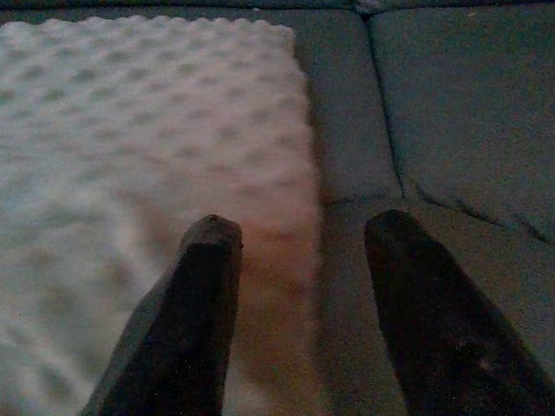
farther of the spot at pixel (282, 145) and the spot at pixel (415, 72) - The spot at pixel (415, 72)
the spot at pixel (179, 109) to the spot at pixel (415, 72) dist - 209 mm
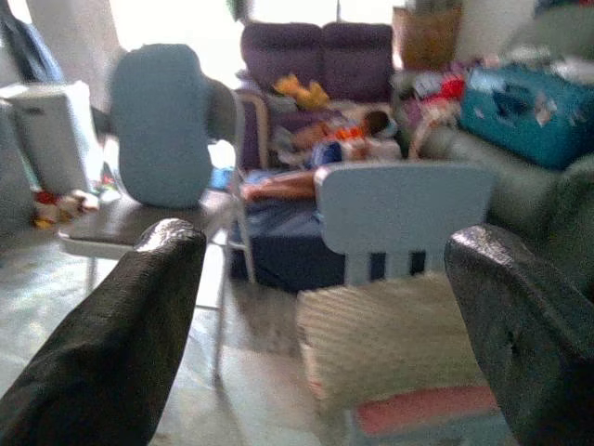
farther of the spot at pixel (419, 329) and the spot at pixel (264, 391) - The spot at pixel (264, 391)
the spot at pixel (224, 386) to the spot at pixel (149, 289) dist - 1048 mm
